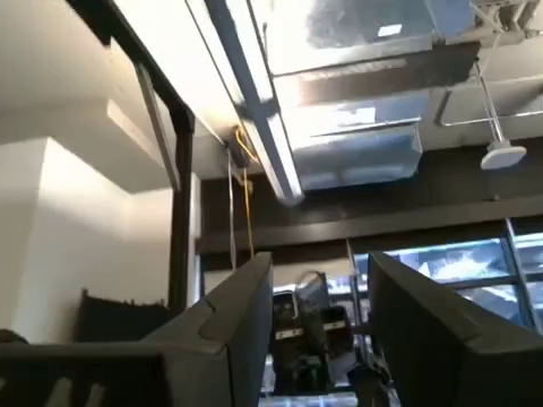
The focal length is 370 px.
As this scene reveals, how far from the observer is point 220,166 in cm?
483.0

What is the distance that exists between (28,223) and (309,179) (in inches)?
107.40

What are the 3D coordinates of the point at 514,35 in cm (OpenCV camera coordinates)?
(168.8, -117.0, 247.1)

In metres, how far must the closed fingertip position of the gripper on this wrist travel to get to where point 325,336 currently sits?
0.466

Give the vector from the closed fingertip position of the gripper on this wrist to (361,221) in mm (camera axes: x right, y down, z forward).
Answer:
(1058, 190, 4239)

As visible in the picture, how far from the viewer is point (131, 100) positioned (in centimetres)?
358.1

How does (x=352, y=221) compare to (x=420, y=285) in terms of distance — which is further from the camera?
(x=352, y=221)

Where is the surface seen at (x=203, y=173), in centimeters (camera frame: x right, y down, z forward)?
(-90.7, -39.9, 496.4)

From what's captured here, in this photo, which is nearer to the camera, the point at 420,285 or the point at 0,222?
the point at 420,285

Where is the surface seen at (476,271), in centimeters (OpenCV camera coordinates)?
(229.8, 76.6, 399.7)

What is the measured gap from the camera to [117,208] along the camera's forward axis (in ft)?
15.164

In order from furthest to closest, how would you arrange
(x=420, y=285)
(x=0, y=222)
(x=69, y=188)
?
(x=69, y=188) → (x=0, y=222) → (x=420, y=285)

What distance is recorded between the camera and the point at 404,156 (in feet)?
11.751

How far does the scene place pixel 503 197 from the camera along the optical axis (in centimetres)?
406.8

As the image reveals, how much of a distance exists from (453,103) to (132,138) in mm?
3296

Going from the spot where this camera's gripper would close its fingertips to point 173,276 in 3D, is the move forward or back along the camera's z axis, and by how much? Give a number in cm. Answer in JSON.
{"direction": "forward", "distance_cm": 76.9}

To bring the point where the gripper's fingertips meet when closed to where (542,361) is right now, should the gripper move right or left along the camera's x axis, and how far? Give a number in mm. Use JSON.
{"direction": "right", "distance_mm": 17}

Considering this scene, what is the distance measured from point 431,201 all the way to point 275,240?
1.906m

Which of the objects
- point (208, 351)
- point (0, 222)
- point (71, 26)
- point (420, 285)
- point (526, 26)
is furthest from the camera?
point (0, 222)

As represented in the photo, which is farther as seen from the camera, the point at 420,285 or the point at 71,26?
the point at 71,26

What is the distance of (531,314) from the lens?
3.676 m

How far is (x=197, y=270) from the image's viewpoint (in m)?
4.739

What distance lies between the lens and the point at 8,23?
8.859 ft

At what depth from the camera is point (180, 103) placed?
3.284 ft

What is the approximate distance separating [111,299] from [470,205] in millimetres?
4141

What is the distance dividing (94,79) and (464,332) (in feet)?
12.390

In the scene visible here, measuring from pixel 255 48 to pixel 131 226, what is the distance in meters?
3.598
